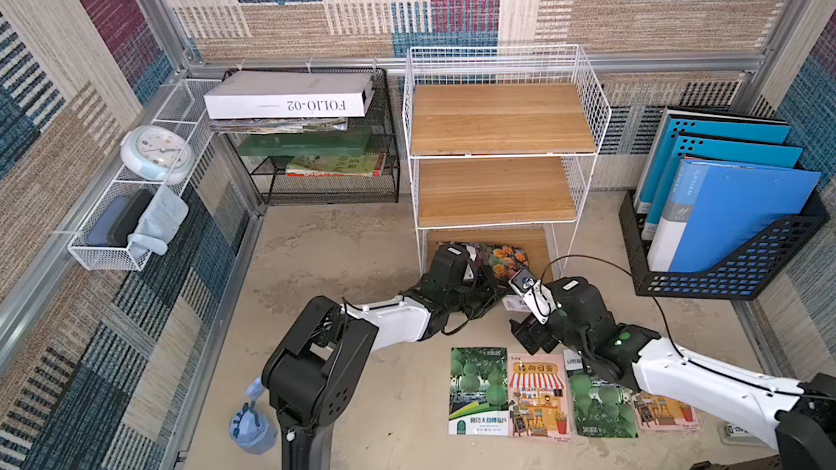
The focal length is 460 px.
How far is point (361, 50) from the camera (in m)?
0.948
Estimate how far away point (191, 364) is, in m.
0.969
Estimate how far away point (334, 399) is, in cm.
51.8
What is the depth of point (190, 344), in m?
0.969
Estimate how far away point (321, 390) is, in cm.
51.3
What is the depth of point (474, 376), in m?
0.915
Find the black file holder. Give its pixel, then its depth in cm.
(745, 270), 94.0 cm
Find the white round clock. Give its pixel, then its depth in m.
(157, 153), 0.760 m
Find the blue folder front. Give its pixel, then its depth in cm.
(714, 211), 88.9 cm
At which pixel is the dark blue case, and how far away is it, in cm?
(119, 217), 66.5 cm
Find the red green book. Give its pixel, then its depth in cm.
(357, 165), 102.8 cm
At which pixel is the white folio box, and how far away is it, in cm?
(301, 95), 80.7 cm
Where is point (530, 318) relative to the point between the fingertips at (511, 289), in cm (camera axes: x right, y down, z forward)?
1.3, 3.2, -16.8
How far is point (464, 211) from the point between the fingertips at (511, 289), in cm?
19.9
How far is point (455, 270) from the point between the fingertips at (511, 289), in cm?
20.6
